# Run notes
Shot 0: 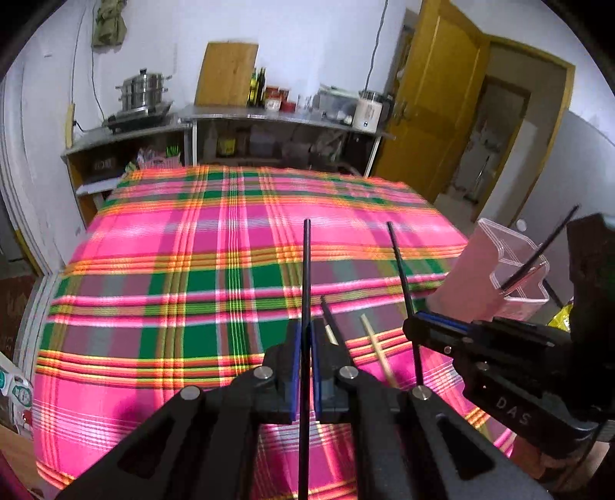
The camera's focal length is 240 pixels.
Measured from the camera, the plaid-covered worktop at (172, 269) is 25 cm away.
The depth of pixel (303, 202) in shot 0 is 41 cm.
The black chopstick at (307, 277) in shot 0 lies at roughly 15 cm from the camera.
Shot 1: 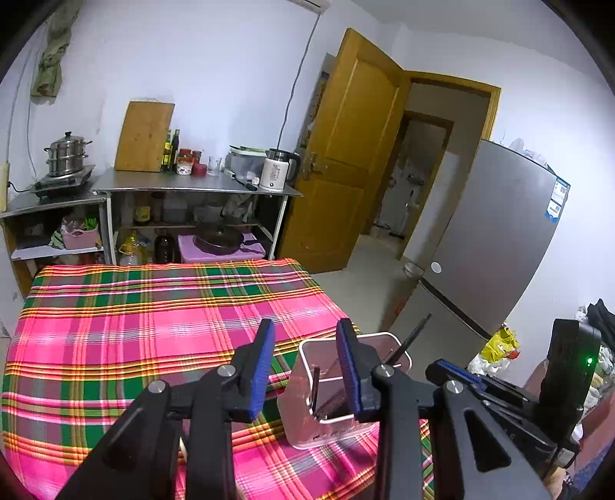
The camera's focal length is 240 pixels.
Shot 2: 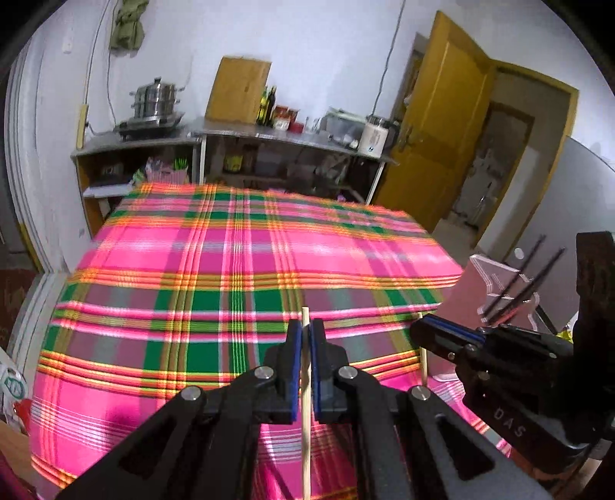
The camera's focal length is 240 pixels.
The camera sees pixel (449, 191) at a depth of 168 cm.
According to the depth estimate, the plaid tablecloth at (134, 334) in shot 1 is 32 cm from the camera.
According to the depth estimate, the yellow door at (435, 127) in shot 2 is 123 cm from the camera.
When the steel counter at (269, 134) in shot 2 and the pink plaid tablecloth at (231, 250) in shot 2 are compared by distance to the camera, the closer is the pink plaid tablecloth.
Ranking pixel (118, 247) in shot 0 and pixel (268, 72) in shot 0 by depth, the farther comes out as pixel (268, 72) in shot 0.
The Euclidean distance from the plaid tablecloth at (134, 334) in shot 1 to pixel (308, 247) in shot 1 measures 158 cm.
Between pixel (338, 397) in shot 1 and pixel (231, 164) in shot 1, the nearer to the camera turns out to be pixel (338, 397) in shot 1.
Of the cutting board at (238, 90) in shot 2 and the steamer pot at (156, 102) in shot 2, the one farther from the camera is the cutting board.
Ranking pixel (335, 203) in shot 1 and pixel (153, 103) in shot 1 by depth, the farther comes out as pixel (335, 203) in shot 1.
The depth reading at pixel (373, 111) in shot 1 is 141 cm.
